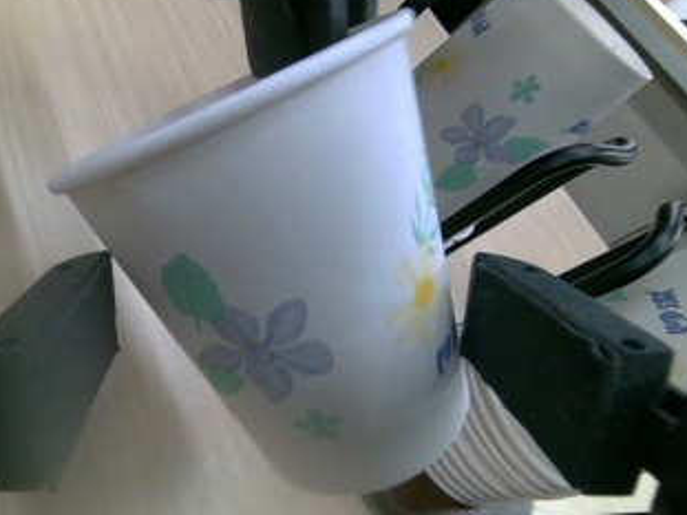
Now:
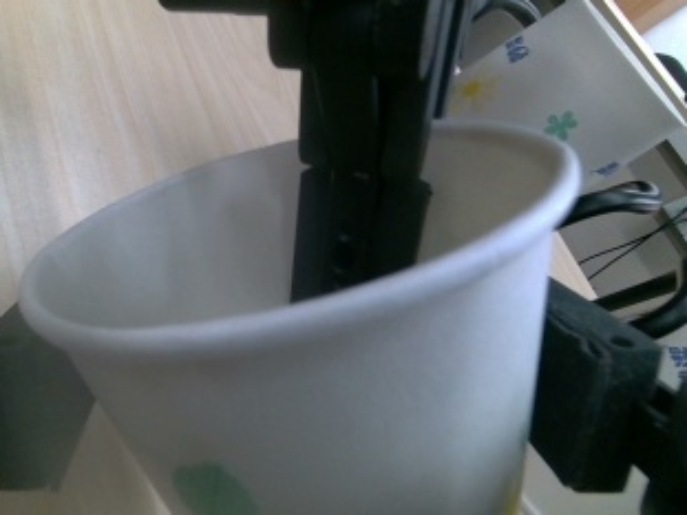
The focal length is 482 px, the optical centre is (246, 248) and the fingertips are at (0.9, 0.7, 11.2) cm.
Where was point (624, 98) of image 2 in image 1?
[580, 57]
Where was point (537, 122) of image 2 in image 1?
[503, 89]
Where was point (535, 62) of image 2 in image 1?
[496, 33]
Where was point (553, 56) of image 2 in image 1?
[512, 24]
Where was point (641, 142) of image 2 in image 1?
[607, 99]
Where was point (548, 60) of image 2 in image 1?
[508, 29]
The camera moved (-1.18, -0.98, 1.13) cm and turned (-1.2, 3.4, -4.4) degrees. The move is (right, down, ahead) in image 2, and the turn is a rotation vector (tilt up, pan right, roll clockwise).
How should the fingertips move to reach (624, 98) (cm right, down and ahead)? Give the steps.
Match in image 1: (580, 57)
Lens distortion: small
Corrected for the turn = (580, 57) rotated by (1.2, -3.4, 4.4) degrees = (555, 77)
Parallax in x = 555 − 624 = -69 px
Pixels from centre = 555 − 246 = 309 px
Depth = (focal length × move right − pixels from centre × move ahead) / parallax = (482 × (-1.18) − 309 × 1.13) / (-69) = (-568.76 − 349.17) / (-69) = -917.93 / (-69) = 13.3 cm
Right of the camera = (x − centre x) × depth / focal length = (624 − 246) × 13.3 / 482 = 10.4 cm
Down from the camera = (y − centre y) × depth / focal length = (98 − 248) × 13.3 / 482 = -4.1 cm
Offset = (right, down, depth) − fingertips = (10.4, -4.1, 13.3) − (0.9, 0.7, 11.2) = (9.5, -4.8, 2.1) cm
Between the fingers? no
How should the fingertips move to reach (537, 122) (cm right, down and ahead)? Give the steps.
Match in image 1: (503, 89)
Lens distortion: small
Corrected for the turn = (503, 89) rotated by (1.2, -3.4, 4.4) degrees = (480, 101)
Parallax in x = 480 − 537 = -57 px
Pixels from centre = 480 − 246 = 234 px
Depth = (focal length × move right − pixels from centre × move ahead) / parallax = (482 × (-1.18) − 234 × 1.13) / (-57) = (-568.76 − 264.42) / (-57) = -833.18 / (-57) = 14.6 cm
Right of the camera = (x − centre x) × depth / focal length = (537 − 246) × 14.6 / 482 = 8.8 cm
Down from the camera = (y − centre y) × depth / focal length = (122 − 248) × 14.6 / 482 = -3.8 cm
Offset = (right, down, depth) − fingertips = (8.8, -3.8, 14.6) − (0.9, 0.7, 11.2) = (7.9, -4.5, 3.4) cm
Between the fingers? no
